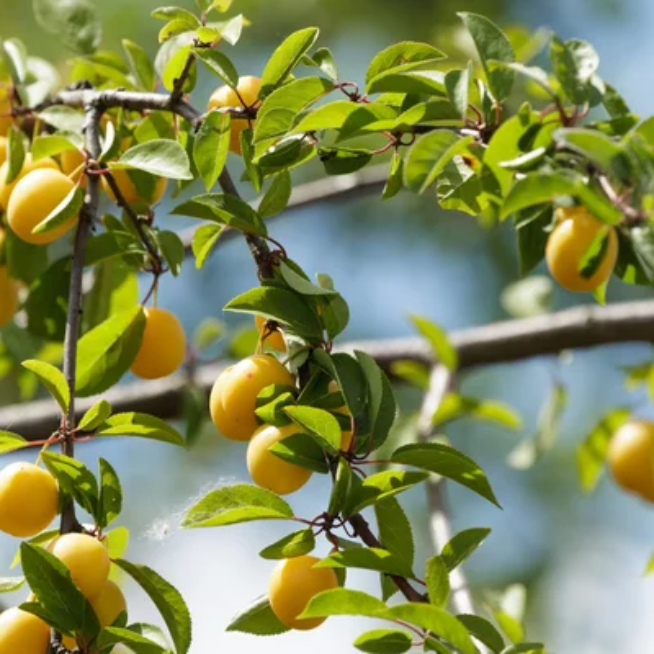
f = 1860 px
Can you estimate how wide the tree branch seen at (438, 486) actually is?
0.9cm
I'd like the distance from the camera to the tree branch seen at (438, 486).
82.8cm
